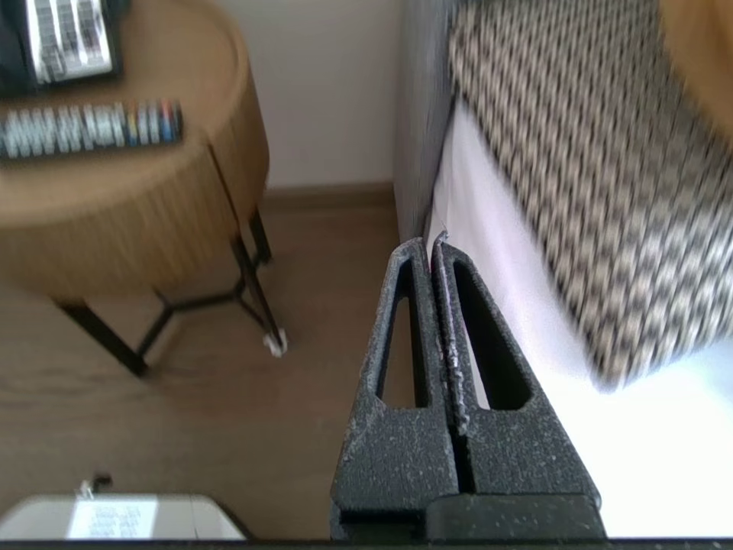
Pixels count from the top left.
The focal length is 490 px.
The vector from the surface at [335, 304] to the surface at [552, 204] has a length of 27 in.
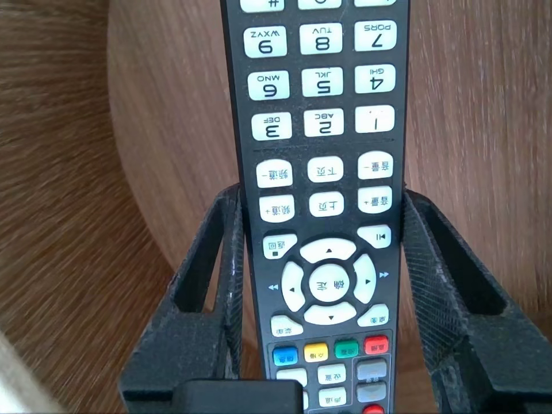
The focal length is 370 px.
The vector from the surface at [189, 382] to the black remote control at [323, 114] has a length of 3 in.
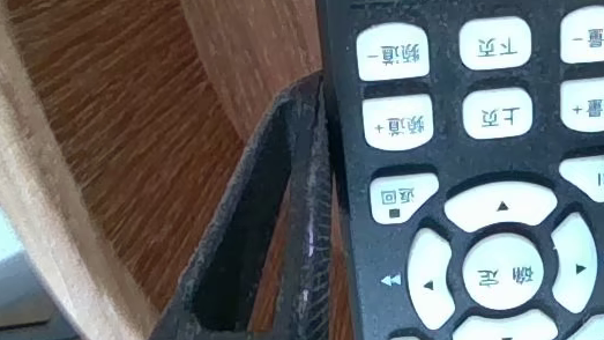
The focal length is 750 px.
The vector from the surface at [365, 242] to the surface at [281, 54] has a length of 6 in.
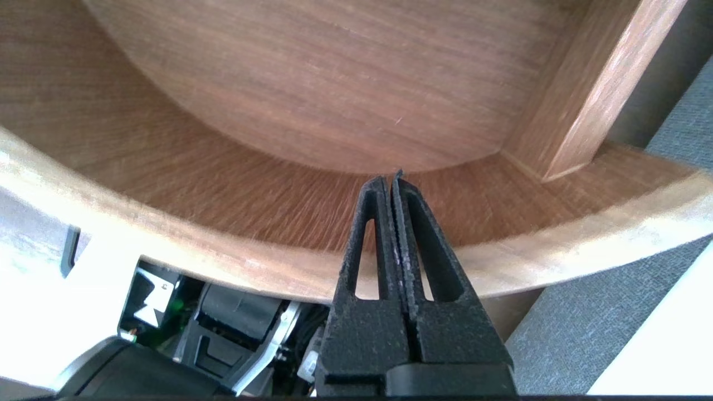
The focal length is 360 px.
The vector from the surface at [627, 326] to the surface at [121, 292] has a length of 29 in.
